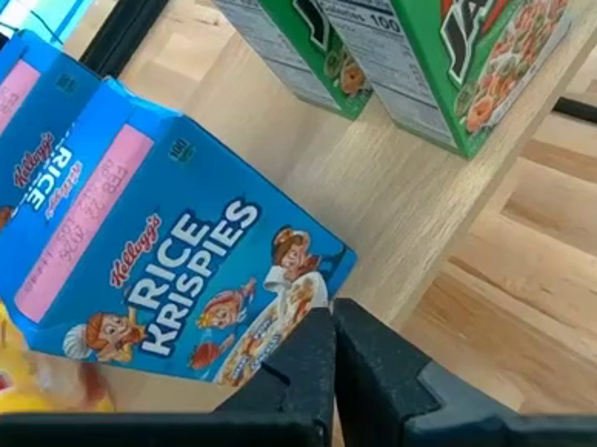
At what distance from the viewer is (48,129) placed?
174 millimetres

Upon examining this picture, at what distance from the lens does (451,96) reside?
17.8 centimetres

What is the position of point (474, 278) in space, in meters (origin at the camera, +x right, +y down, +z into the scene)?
(0.119, 0.038, 0.341)

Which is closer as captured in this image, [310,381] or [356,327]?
[310,381]

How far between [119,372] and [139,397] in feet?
0.071

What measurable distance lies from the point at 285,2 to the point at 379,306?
4.99 inches

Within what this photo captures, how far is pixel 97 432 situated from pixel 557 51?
0.235 m

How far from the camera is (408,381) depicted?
6.7cm

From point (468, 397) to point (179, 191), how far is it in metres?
0.095

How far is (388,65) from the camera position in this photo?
0.178 meters

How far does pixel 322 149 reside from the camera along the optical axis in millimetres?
255

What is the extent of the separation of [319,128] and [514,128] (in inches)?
3.70

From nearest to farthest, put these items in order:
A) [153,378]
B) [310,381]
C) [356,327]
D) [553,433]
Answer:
[553,433] < [310,381] < [356,327] < [153,378]

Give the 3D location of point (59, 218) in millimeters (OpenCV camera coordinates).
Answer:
(-62, -1, 127)

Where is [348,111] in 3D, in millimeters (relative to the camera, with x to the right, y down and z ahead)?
(24, -55, 247)

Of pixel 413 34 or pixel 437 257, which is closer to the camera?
pixel 413 34

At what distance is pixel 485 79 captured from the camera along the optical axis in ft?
0.612

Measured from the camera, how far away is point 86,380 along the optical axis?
0.842 ft

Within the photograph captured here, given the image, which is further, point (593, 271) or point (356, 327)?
point (593, 271)

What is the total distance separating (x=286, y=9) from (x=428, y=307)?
231mm

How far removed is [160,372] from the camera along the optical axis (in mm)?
160

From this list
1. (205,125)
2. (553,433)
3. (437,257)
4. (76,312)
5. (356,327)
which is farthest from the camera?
(205,125)

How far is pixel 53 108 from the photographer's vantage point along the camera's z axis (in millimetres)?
172
